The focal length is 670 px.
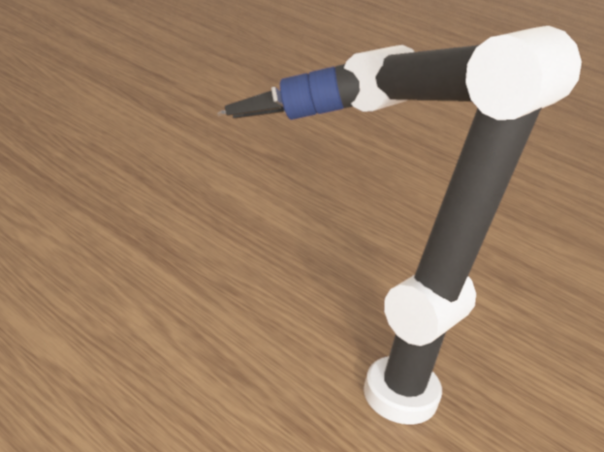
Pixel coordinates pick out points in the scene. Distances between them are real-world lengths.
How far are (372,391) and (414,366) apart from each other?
3.24 inches

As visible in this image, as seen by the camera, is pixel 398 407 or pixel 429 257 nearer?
pixel 429 257

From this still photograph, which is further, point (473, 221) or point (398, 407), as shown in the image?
point (398, 407)

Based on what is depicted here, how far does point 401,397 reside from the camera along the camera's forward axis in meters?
1.000

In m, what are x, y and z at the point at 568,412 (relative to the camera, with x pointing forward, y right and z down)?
(1.071, 0.432, 0.303)

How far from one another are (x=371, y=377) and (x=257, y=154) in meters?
0.813

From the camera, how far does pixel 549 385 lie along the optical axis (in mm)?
1120

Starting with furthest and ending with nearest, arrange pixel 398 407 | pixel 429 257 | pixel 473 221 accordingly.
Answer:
pixel 398 407 > pixel 429 257 > pixel 473 221

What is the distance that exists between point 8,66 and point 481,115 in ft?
5.169

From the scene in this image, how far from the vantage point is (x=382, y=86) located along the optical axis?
1.013 metres

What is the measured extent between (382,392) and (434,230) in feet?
0.924

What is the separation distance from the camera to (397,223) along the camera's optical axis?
1.507 metres

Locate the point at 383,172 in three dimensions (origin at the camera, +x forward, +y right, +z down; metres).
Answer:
(1.710, 0.207, -0.135)

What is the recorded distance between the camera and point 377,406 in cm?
100.4

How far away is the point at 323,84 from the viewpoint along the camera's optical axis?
1061mm

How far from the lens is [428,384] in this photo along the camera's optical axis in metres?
1.031

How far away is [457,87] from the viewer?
0.829 metres

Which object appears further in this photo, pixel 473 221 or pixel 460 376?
pixel 460 376

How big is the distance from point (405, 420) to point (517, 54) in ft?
1.825

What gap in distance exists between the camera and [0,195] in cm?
136.7

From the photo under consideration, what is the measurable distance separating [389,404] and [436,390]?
8.5 cm

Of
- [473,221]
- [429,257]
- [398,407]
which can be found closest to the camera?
[473,221]

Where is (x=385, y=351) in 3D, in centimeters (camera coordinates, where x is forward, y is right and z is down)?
(113.4, 14.2, 21.4)
